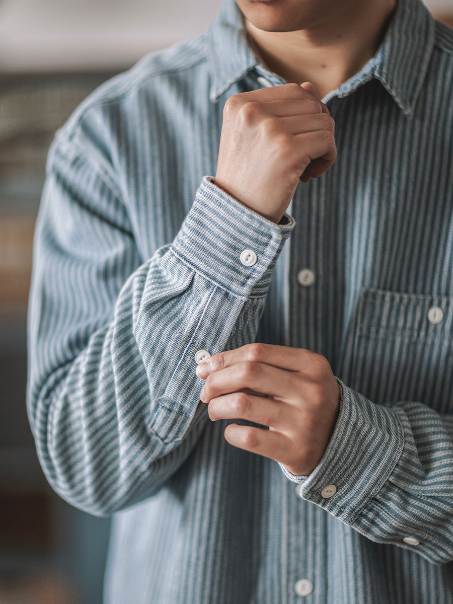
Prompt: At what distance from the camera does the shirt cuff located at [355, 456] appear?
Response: The camera is 59.2 centimetres from the shirt cuff located at [355, 456].

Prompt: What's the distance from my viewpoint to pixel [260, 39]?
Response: 67.4 centimetres or so.

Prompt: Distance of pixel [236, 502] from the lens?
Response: 68.5 centimetres.

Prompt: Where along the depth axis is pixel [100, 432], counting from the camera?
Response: 65.0 centimetres or so.

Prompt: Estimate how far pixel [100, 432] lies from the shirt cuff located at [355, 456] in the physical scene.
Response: Around 20.3 centimetres, point to point.

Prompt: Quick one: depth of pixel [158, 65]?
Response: The camera is 72.5 centimetres from pixel [158, 65].

